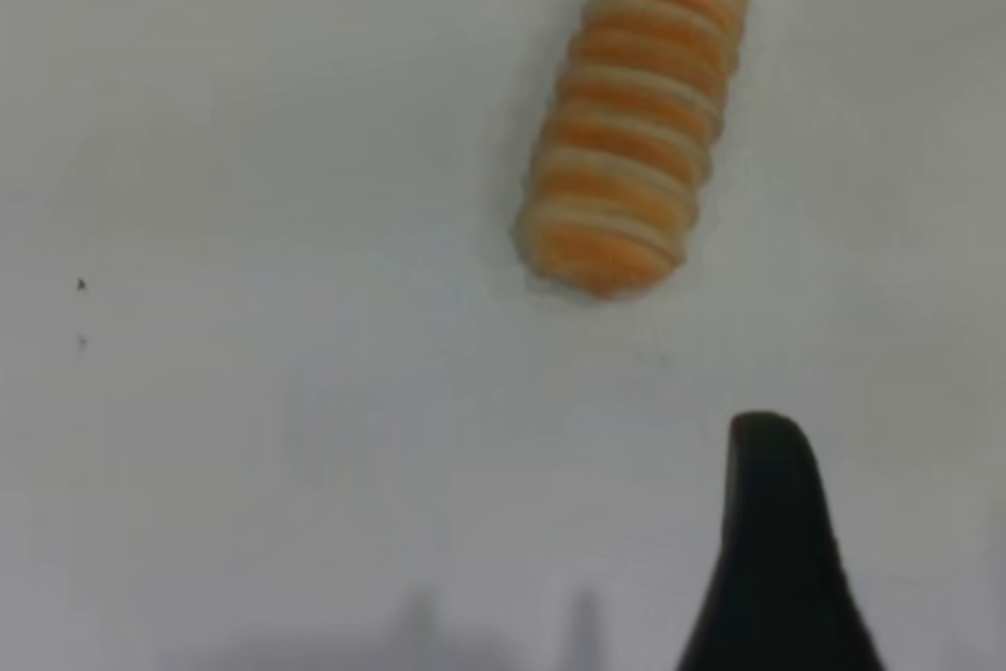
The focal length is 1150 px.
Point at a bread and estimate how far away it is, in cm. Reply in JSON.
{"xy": [632, 126], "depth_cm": 40.9}
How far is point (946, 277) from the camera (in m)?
0.450
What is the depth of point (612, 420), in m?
0.414
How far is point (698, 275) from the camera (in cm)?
43.7
